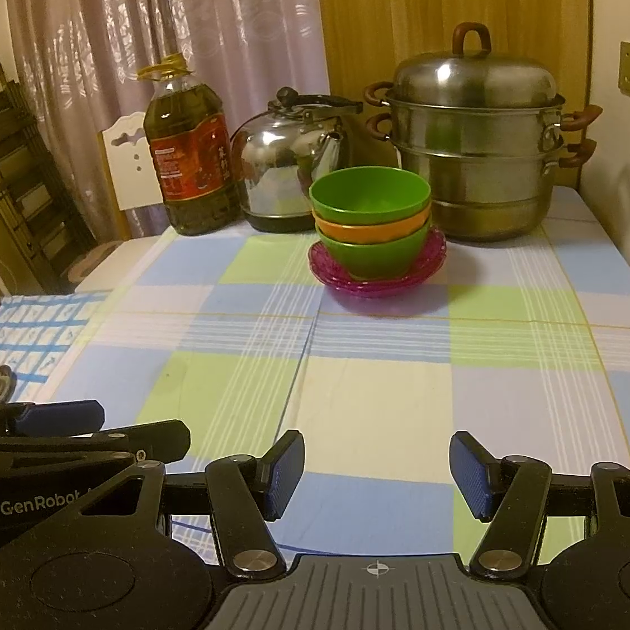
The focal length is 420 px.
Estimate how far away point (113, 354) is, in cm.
51.4
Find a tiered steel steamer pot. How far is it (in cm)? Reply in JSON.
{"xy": [478, 123], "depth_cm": 49.8}
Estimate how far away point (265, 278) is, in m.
0.622
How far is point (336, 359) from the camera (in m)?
0.475
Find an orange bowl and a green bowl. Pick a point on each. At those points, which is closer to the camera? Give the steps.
Orange bowl: pixel (382, 231), depth ≈ 47.1 cm
Green bowl: pixel (370, 194), depth ≈ 56.2 cm
Compare the depths: 47.1 < 56.2
Answer: orange bowl
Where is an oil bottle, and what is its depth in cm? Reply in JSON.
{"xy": [183, 126], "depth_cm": 61.0}
